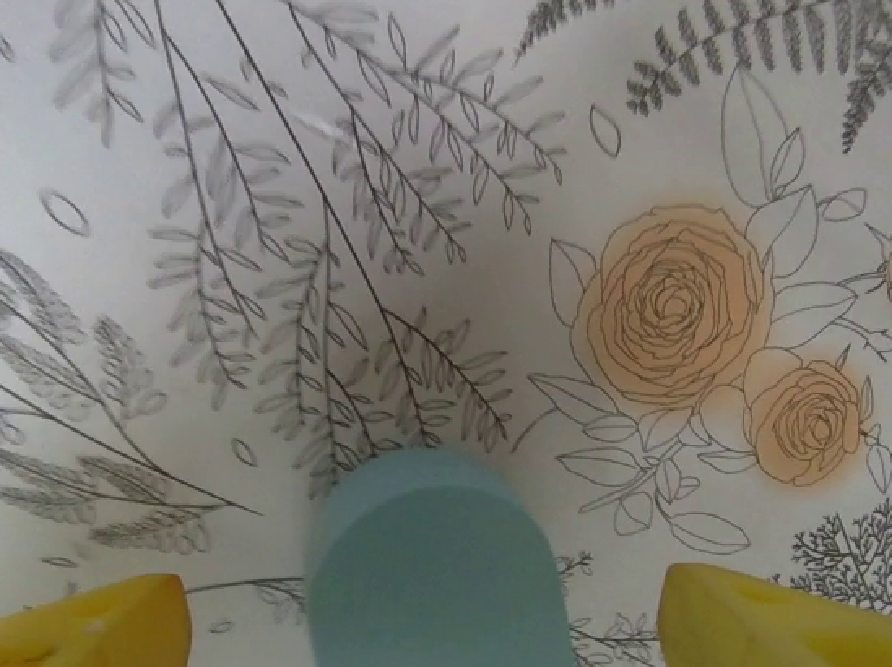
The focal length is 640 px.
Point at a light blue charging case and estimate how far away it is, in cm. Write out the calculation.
Location: (441, 623)
Edges: (307, 603), (562, 603)
Apparent size = 562 - 307 = 255 px
Actual size ≈ 3.8 cm
Distance = focal length · actual size / apparent size = 640 · 3.8 / 255 = 9.5 cm
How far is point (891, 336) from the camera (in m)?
0.132
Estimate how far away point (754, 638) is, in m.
0.069
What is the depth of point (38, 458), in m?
0.104
